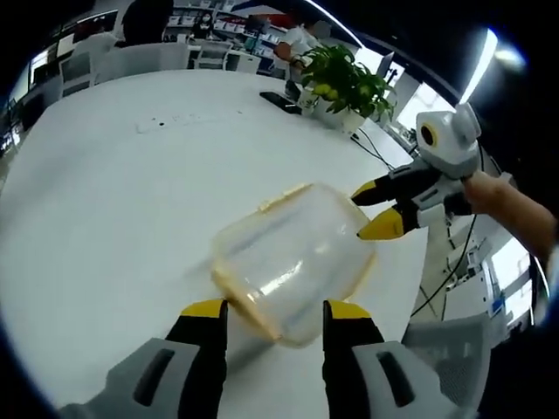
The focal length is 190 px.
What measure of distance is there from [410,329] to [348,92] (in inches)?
27.02

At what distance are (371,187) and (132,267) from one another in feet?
0.967

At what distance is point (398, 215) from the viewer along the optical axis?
0.154 m

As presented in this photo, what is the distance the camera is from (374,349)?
51 millimetres

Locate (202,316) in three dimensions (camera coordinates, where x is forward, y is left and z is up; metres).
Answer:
(0.082, 0.040, -0.054)

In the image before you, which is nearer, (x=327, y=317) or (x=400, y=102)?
(x=327, y=317)

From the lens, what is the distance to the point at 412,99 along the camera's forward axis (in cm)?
334.3

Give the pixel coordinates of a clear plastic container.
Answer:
[293,257]

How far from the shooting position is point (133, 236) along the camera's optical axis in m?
0.160

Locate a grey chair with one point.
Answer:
(450, 353)

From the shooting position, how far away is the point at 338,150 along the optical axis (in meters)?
0.509

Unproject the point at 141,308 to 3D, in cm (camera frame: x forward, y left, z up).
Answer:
(12.3, 12.9, -8.8)

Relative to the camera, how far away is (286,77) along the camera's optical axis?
1.135m

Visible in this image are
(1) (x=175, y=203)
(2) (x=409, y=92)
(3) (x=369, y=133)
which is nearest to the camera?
(1) (x=175, y=203)

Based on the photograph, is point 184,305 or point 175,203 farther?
point 175,203

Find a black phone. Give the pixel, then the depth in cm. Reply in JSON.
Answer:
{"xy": [279, 100], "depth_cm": 58.5}

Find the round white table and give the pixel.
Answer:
(113,201)

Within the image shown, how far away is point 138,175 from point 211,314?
23.2 centimetres

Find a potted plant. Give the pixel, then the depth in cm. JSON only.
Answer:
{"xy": [339, 80], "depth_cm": 48.1}

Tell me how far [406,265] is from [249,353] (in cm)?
35.3

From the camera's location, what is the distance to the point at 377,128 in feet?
4.222

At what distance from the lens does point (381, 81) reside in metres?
0.430
